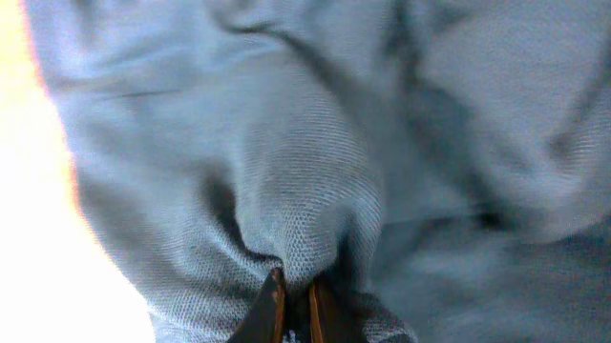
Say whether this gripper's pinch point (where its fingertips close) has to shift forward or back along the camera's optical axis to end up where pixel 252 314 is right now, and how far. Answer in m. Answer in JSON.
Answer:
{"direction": "back", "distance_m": 0.030}

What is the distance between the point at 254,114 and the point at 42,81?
0.158 metres

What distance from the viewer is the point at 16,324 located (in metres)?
0.171

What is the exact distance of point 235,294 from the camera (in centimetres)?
11.6

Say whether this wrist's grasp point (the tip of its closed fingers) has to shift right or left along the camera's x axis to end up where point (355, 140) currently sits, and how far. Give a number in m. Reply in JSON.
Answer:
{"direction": "right", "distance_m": 0.019}

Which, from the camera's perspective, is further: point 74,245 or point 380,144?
point 74,245

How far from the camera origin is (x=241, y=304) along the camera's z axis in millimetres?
114

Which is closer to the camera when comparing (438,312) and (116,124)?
(438,312)

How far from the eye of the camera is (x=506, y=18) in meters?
0.112

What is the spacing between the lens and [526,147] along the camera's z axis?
108 mm

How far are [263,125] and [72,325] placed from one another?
14.8 centimetres

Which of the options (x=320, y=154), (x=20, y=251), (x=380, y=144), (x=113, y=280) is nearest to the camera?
(x=320, y=154)

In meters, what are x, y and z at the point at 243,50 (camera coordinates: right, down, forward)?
(-0.028, -0.058, 0.148)

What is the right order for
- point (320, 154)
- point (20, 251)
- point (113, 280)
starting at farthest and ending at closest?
point (20, 251) > point (113, 280) > point (320, 154)

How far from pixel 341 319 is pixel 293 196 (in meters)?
0.043

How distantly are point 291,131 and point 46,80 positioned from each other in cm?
17.8

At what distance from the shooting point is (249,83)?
0.462 ft

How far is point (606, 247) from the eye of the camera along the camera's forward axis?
0.107 m

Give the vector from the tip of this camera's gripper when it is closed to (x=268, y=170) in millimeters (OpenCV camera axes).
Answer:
(-12, -35, 15)

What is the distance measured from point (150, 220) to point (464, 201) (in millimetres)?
141

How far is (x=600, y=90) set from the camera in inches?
4.01

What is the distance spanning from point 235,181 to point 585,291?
136 mm

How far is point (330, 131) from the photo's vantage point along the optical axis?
10.8 centimetres

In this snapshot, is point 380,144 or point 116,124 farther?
point 116,124

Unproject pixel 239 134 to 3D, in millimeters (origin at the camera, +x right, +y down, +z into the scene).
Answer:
(-28, -16, 136)

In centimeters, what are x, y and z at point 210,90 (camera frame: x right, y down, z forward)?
(-4.6, -4.0, 15.4)

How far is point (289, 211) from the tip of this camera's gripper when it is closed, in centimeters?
2.2
